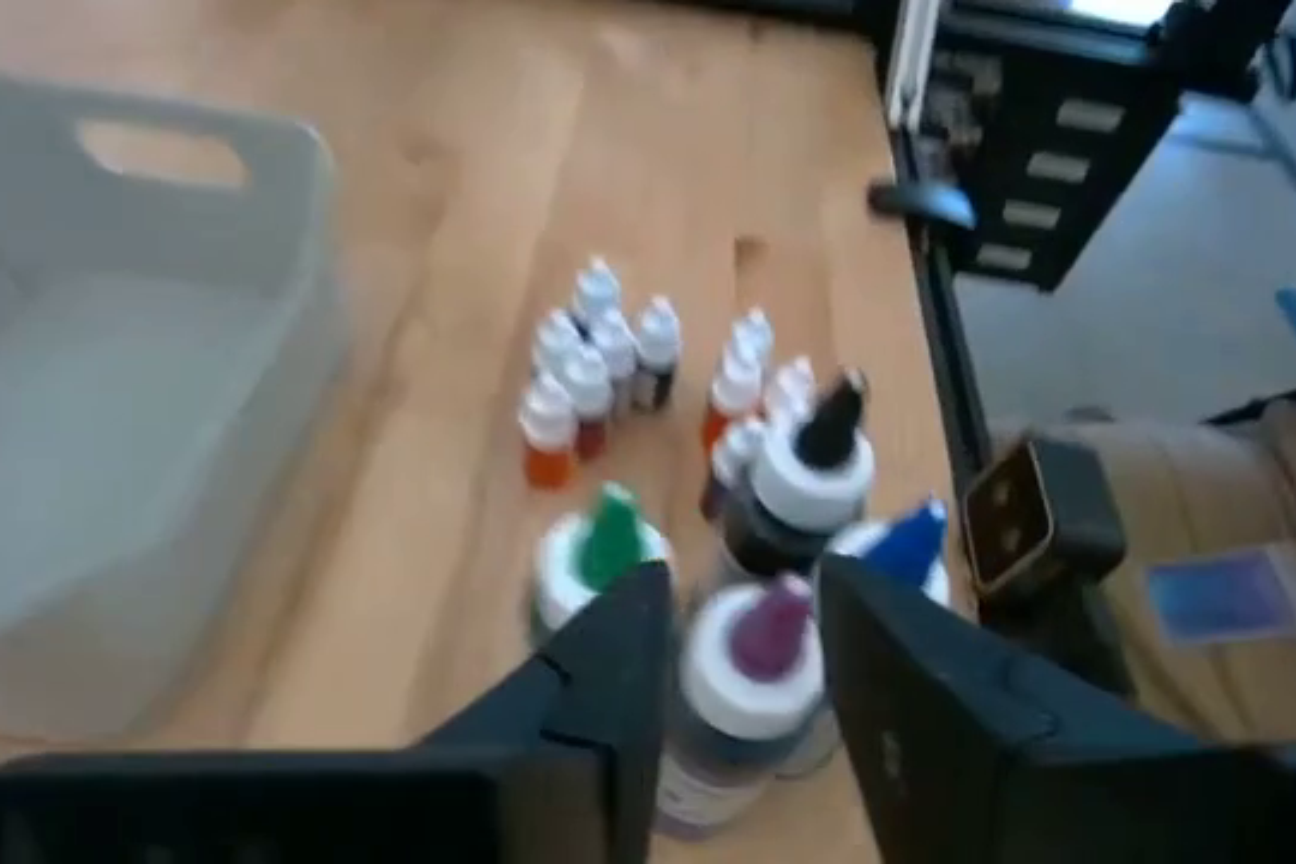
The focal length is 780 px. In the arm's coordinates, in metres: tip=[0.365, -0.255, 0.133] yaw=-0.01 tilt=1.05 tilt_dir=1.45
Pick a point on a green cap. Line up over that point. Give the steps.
Green cap: pixel (615, 543)
Spot straight below the gripper: (608, 821)
Gap right in the image: about -0.014 m
Gap up in the image: about 0.022 m
Image right, in the arm's axes = (cos(yaw), sin(yaw)) = (cos(-0.01), sin(-0.01)) = (1.000, -0.010)
Image up, in the arm's axes = (-sin(yaw), cos(yaw)) = (0.010, 1.000)
Move = gap right * image right + gap up * image up = -0.014 * (1.000, -0.010) + 0.022 * (0.010, 1.000) = (-0.014, 0.022) m
Goal = tip + move = (0.365, -0.255) + (-0.014, 0.022) = (0.351, -0.233) m
Distance to move = sqrt((-0.014)^2 + 0.022^2) = 0.026 m
Lined up to begin with (within 0.02 m)? 0.026 >= 0.02, so no
